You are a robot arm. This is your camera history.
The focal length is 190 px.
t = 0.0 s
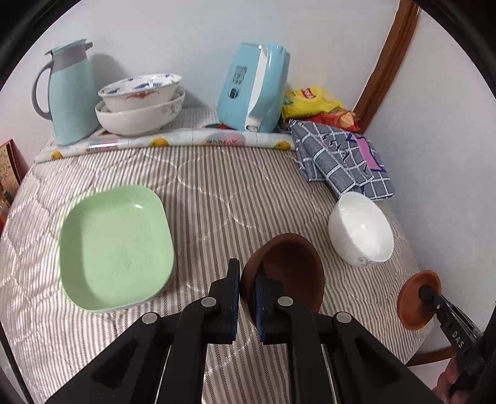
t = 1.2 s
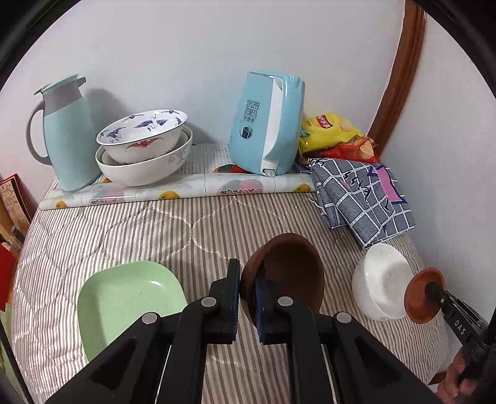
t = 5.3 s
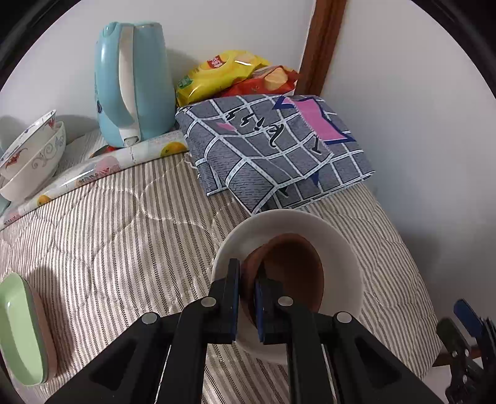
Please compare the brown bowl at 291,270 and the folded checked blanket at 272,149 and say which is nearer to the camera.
brown bowl
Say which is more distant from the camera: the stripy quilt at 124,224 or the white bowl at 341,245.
stripy quilt
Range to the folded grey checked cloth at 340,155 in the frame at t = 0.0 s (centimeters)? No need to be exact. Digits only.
37
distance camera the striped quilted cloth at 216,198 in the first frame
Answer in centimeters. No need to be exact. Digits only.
28
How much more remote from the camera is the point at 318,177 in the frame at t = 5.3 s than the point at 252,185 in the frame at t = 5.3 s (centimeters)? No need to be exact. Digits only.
8
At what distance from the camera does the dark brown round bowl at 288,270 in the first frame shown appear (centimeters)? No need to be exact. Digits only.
13
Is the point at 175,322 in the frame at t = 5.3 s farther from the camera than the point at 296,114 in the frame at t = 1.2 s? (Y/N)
N
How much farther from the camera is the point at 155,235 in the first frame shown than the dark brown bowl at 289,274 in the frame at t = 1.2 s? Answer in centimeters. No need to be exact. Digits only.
8
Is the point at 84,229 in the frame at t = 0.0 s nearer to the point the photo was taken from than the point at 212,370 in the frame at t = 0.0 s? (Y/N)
N
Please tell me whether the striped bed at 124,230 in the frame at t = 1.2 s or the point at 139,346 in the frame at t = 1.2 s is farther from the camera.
striped bed at 124,230 in the frame at t = 1.2 s
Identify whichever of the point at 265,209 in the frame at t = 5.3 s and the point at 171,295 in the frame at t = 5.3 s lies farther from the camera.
point at 265,209 in the frame at t = 5.3 s
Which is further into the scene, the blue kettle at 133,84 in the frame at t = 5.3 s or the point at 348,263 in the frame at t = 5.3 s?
blue kettle at 133,84 in the frame at t = 5.3 s
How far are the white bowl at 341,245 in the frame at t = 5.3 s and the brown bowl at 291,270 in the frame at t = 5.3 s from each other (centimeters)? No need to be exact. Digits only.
6
